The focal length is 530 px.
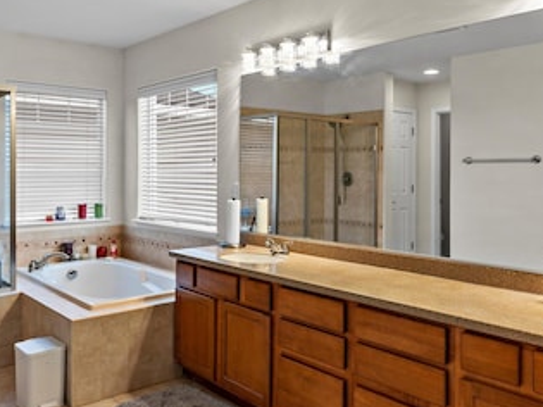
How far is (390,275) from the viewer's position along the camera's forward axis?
2.69m

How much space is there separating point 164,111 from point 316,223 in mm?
1970

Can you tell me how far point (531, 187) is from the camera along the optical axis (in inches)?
92.6

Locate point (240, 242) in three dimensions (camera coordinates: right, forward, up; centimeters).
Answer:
(-22, 371, -26)

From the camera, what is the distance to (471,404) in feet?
6.44

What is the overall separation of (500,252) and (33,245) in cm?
366

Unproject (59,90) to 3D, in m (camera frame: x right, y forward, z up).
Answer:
(-1.90, 4.61, 1.01)

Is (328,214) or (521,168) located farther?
(328,214)

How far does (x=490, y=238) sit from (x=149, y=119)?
3.22m

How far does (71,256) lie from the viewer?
4569 millimetres

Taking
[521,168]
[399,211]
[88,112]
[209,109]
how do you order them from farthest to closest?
[88,112], [209,109], [399,211], [521,168]

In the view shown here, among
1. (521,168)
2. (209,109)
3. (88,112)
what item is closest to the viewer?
(521,168)

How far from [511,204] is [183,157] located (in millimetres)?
2649

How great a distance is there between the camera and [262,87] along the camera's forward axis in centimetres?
355

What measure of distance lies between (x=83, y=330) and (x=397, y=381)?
182cm

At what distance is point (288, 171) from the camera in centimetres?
345

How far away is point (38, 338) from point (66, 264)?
1263 mm

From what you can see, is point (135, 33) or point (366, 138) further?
point (135, 33)

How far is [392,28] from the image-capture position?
281cm

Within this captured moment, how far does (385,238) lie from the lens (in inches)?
114

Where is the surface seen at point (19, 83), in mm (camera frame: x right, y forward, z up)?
(-2145, 4367, 1020)

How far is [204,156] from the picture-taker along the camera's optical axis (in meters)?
4.13
